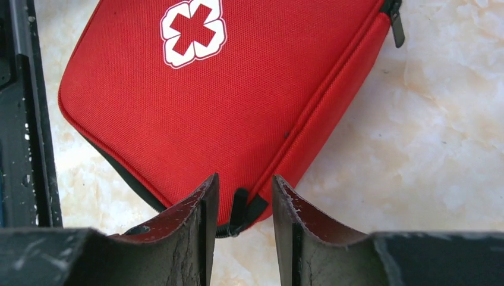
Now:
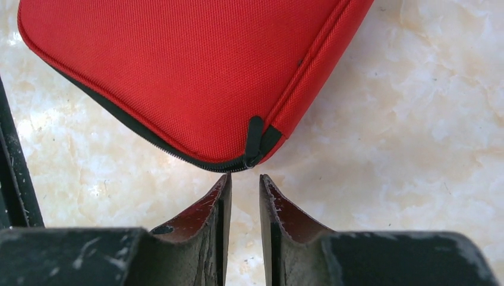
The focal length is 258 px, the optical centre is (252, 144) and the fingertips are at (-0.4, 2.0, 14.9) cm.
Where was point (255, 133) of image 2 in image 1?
[240, 204]
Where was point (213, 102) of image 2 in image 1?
[204, 170]
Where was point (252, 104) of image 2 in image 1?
[239, 175]
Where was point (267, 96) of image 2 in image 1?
[254, 168]
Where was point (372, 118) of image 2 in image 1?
[376, 181]
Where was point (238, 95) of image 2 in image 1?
[226, 167]
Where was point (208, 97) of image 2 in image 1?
[200, 166]
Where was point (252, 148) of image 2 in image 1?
[237, 217]
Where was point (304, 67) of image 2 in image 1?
[290, 139]
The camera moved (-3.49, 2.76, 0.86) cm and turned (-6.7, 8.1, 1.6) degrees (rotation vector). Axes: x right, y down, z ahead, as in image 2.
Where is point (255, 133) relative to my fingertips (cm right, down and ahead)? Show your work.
Match in image 1: (240, 204)
Lens distortion: small
Corrected for the turn = (240, 204) rotated by (6.7, -8.1, -1.6) degrees = (205, 174)
Parallax in x = 205 − 255 = -50 px
Pixels from centre = 205 − 252 = -47 px
Depth = (focal length × move right − pixels from centre × move ahead) / parallax = (258 × (-3.49) − (-47) × 0.86) / (-50) = (-900.42 − (-40.42)) / (-50) = -860 / (-50) = 17.2 cm
Right of the camera = (x − centre x) × depth / focal length = (255 − 252) × 17.2 / 258 = 0.2 cm
Down from the camera = (y − centre y) × depth / focal length = (133 − 144) × 17.2 / 258 = -0.7 cm
Offset = (right, down, depth) − fingertips = (0.2, -0.7, 17.2) − (-0.4, 2.0, 14.9) = (0.6, -2.7, 2.3) cm
Would the fingertips close on that exact spot? no
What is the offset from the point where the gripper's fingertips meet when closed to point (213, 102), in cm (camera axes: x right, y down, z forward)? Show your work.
Match in image 1: (204, 170)
Lens distortion: small
Corrected for the turn = (204, 170) rotated by (6.7, -8.1, -1.6) degrees = (166, 142)
Parallax in x = 166 − 213 = -47 px
Pixels from centre = 166 − 252 = -86 px
Depth = (focal length × move right − pixels from centre × move ahead) / parallax = (258 × (-3.49) − (-86) × 0.86) / (-47) = (-900.42 − (-73.96)) / (-47) = -826.46 / (-47) = 17.6 cm
Right of the camera = (x − centre x) × depth / focal length = (213 − 252) × 17.6 / 258 = -2.7 cm
Down from the camera = (y − centre y) × depth / focal length = (102 − 144) × 17.6 / 258 = -2.9 cm
Offset = (right, down, depth) − fingertips = (-2.7, -2.9, 17.6) − (-0.4, 2.0, 14.9) = (-2.3, -4.9, 2.7) cm
Would the fingertips close on that exact spot? no
